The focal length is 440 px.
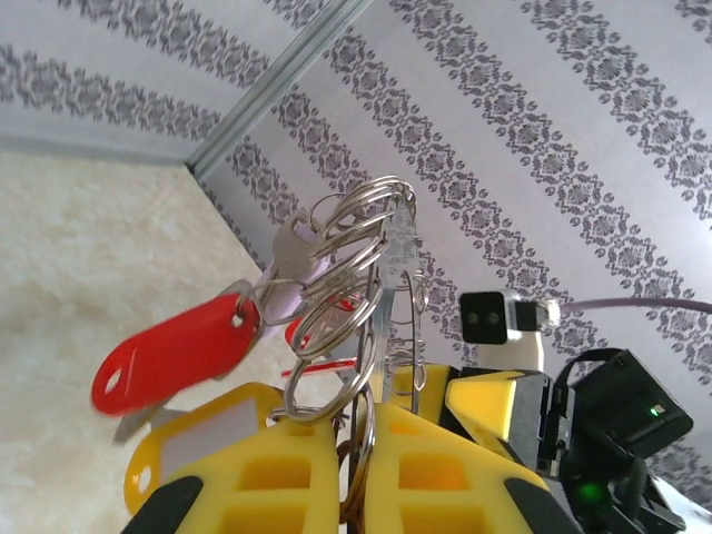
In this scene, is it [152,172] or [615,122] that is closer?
[615,122]

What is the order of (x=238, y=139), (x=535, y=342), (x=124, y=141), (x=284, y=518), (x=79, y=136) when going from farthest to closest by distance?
1. (x=238, y=139)
2. (x=124, y=141)
3. (x=79, y=136)
4. (x=535, y=342)
5. (x=284, y=518)

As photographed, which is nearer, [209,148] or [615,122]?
[615,122]

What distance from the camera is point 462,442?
75 millimetres

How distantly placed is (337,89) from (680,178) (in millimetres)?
544

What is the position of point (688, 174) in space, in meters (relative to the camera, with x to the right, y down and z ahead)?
(0.478, -0.136, 0.609)

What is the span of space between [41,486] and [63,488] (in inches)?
0.62

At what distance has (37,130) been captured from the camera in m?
0.548

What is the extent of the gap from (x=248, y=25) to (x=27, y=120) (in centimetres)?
32.8

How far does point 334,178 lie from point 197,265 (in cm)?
29.0

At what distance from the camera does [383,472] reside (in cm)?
6.5

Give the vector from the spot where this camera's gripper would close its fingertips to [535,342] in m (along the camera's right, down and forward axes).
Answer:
(0.131, 0.016, 0.214)

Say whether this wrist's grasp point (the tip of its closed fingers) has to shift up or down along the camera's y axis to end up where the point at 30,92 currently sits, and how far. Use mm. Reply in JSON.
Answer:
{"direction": "up", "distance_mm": 243}

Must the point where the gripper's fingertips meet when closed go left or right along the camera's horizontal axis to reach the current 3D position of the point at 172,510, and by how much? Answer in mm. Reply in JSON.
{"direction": "left", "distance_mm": 23}

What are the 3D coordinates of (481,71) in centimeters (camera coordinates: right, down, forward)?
(20.7, -31.1, 67.9)

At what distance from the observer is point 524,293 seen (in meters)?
0.707

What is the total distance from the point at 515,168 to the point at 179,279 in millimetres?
528

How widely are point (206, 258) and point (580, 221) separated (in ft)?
1.884

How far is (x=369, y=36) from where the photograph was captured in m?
0.729

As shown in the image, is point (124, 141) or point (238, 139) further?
point (238, 139)

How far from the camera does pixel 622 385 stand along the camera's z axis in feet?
0.905

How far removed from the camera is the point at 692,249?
24.42 inches

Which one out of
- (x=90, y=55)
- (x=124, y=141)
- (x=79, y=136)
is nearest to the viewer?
(x=90, y=55)

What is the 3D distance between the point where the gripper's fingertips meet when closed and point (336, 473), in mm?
29

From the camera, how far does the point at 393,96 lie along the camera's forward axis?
73.1 cm

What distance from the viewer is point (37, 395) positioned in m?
0.364

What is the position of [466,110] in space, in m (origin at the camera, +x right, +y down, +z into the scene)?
(0.188, -0.255, 0.695)
